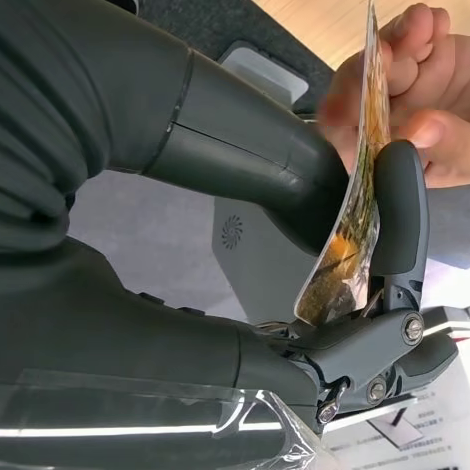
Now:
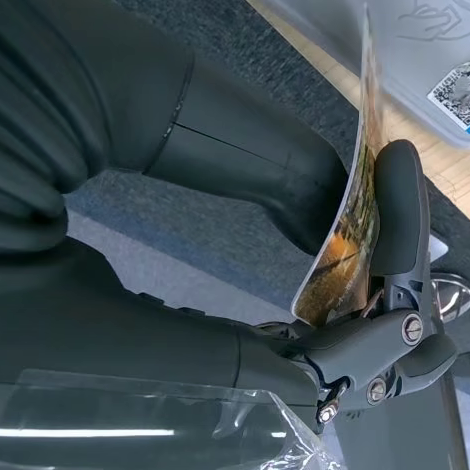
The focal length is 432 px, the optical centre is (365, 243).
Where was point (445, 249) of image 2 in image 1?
[306, 87]
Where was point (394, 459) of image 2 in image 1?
[270, 271]
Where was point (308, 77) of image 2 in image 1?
out of view
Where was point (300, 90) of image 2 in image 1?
out of view
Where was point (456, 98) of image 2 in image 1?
out of view
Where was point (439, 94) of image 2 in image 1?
out of view
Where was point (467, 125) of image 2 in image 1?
out of view
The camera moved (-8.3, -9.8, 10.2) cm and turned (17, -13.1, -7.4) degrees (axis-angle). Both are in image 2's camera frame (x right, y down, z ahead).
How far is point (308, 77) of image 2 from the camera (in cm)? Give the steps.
Same point in image 1: out of view, so can't triangulate
Depth by eye ≈ 98.4 cm
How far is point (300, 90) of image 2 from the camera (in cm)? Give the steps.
Same point in image 1: out of view, so can't triangulate
Depth by eye ≈ 100.4 cm
